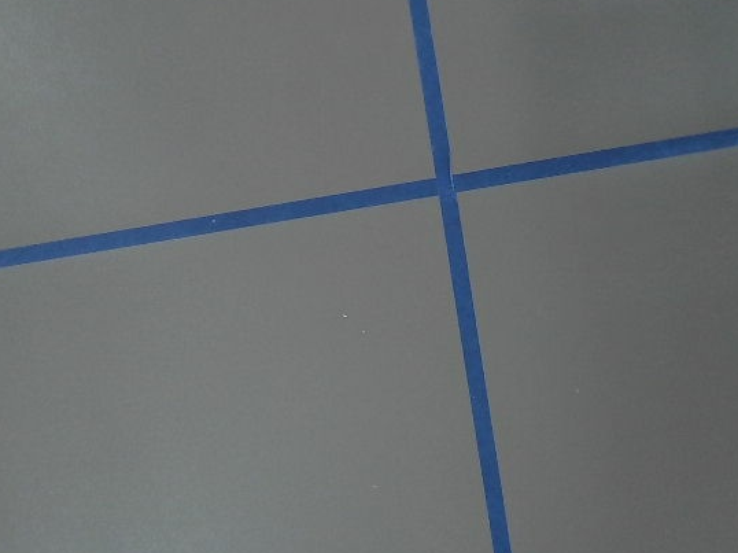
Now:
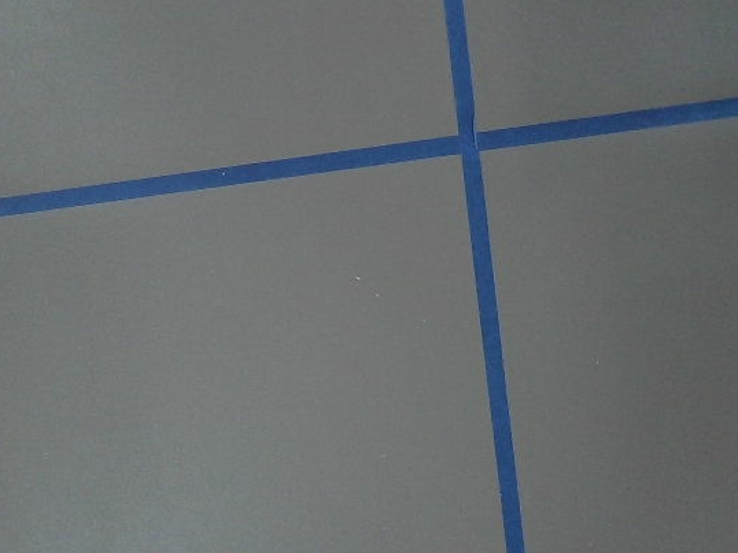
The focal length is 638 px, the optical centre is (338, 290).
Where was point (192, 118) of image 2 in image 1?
[183, 169]
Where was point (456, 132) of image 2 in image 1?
[433, 175]
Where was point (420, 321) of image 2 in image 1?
[406, 356]
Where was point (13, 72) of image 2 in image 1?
[12, 130]
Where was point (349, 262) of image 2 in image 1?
[335, 302]
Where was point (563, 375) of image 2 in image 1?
[545, 404]
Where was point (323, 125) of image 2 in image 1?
[307, 172]
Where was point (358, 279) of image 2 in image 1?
[345, 317]
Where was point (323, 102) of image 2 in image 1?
[306, 150]
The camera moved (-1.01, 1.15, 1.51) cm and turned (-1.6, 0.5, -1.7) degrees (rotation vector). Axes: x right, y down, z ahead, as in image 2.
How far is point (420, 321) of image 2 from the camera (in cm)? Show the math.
Same point in image 1: (406, 356)
Lens distortion: small
Without the rotation = (406, 356) rotated by (1.6, -0.5, 1.7) degrees = (398, 340)
Disparity in x = 398 - 420 = -22 px
Pixels from centre = 398 - 338 = 60 px
Depth = (focal length × move right - pixels from centre × move ahead) / disparity = (638 × (-1.01) - 60 × 1.51) / (-22) = (-644.38 - 90.6) / (-22) = -734.98 / (-22) = 33.4 cm
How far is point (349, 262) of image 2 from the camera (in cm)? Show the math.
Same point in image 1: (335, 302)
Lens distortion: small
Without the rotation = (335, 302) rotated by (1.6, -0.5, 1.7) degrees = (329, 284)
Disparity in y = 284 - 262 = 22 px
Pixels from centre = 284 - 290 = -6 px
Depth = (focal length × move down - pixels from centre × move ahead) / disparity = (638 × 1.15 - (-6) × 1.51) / 22 = (733.7 - (-9.06)) / 22 = 742.76 / 22 = 33.8 cm
